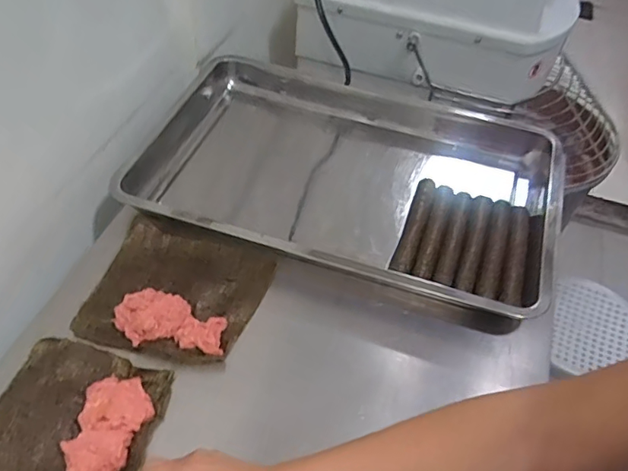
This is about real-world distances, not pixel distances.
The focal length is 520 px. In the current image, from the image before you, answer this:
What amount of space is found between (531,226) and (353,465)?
0.49 metres

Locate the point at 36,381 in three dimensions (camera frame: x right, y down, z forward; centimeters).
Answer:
(-30.7, 16.3, 54.5)

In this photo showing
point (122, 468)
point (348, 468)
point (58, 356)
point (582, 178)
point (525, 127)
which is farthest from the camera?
point (582, 178)

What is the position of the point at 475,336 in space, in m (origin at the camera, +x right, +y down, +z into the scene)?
(0.202, 0.130, 0.646)

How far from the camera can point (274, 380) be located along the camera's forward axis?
600 millimetres

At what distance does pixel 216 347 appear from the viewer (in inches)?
22.97

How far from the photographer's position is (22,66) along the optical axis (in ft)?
2.28

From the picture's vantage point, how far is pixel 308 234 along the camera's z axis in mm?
750

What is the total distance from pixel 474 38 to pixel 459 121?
212mm

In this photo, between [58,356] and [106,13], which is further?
[106,13]

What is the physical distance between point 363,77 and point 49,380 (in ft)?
2.82

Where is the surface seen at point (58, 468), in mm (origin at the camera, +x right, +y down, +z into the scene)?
(-259, 235, 485)

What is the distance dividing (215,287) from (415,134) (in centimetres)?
44.7

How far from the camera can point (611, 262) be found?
1972mm

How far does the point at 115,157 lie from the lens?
80.7cm

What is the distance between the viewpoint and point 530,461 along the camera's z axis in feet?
1.12

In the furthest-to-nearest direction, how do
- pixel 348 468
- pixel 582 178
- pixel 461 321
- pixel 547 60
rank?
pixel 582 178, pixel 547 60, pixel 461 321, pixel 348 468

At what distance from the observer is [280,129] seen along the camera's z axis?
94.0cm

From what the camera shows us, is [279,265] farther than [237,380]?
Yes

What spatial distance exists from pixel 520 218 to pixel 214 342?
465 mm

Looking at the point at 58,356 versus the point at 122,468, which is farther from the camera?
the point at 58,356

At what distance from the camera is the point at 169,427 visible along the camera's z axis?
1.773 feet

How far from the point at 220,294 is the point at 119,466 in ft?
0.80
